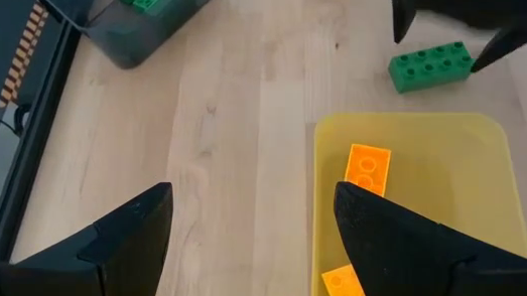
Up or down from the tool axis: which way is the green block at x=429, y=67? Go up.
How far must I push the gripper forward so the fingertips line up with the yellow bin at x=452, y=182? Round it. I'd say 15 centimeters.
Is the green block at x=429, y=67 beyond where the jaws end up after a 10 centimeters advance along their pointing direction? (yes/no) Yes
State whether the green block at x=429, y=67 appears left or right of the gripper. Right for the green block at x=429, y=67.
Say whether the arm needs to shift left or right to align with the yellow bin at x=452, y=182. The answer is right.
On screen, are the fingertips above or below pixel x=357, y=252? The fingertips appear above pixel x=357, y=252 in the image.
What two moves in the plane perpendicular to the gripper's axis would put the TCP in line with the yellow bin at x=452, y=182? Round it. Go 18 centimeters right and 6 centimeters down.
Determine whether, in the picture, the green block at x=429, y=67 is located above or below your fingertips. In the picture, the green block at x=429, y=67 is above the fingertips.
